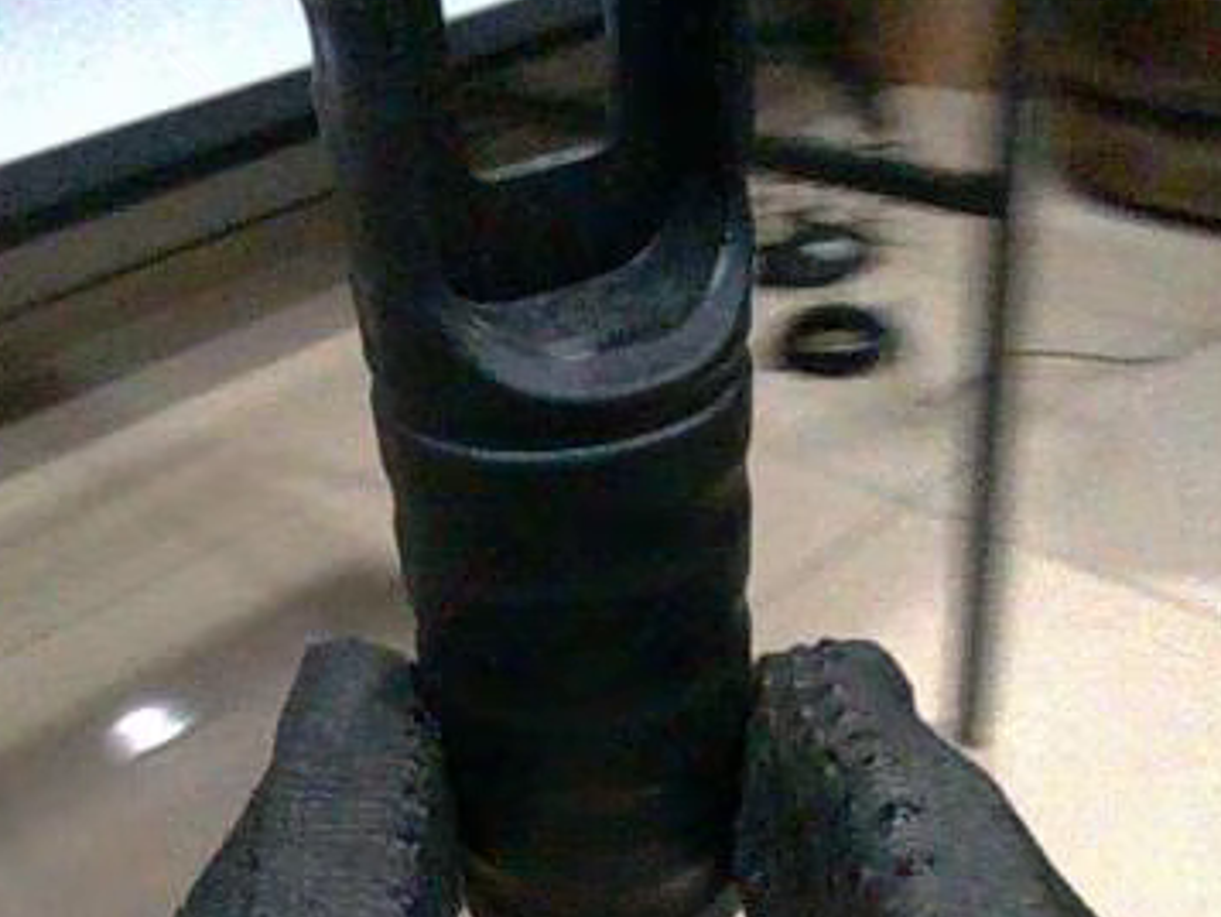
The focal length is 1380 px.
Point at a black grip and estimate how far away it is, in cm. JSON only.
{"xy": [548, 436], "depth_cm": 7.7}
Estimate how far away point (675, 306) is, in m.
0.079
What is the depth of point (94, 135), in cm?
48.6
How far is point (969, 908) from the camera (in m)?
0.067
